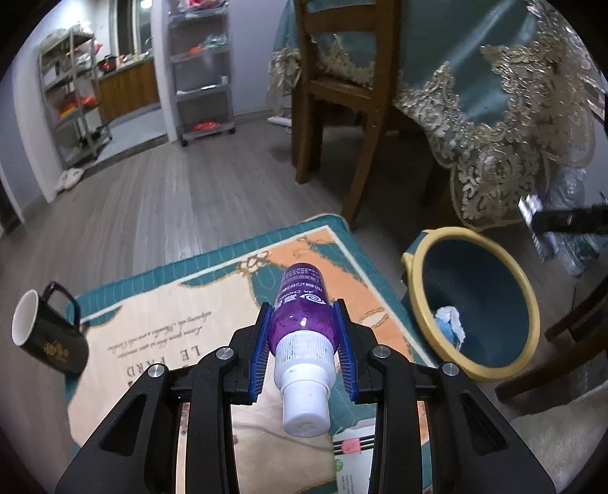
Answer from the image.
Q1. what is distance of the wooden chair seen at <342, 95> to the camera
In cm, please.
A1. 49.2 centimetres.

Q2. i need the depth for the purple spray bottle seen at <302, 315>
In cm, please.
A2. 9.8 centimetres.

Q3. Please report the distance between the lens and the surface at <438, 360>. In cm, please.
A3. 22.7 centimetres.

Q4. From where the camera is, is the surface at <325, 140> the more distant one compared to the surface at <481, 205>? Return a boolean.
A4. True

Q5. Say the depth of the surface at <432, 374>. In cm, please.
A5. 6.8 centimetres.

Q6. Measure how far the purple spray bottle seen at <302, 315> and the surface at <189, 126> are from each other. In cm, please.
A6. 153.6 centimetres.

